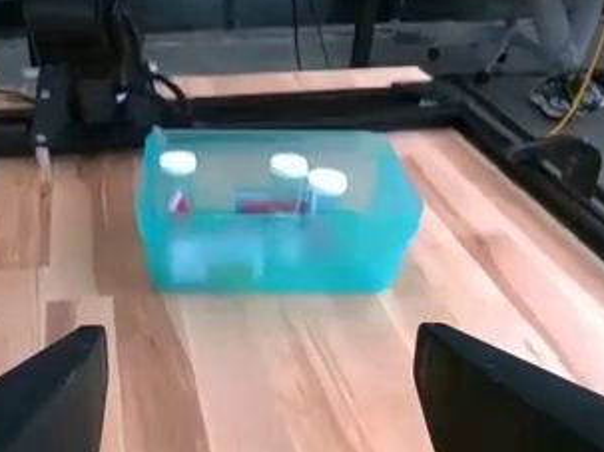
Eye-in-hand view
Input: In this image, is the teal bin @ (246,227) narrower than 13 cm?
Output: No.
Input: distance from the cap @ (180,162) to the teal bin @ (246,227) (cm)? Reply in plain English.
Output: Best guess: 8.5 cm.
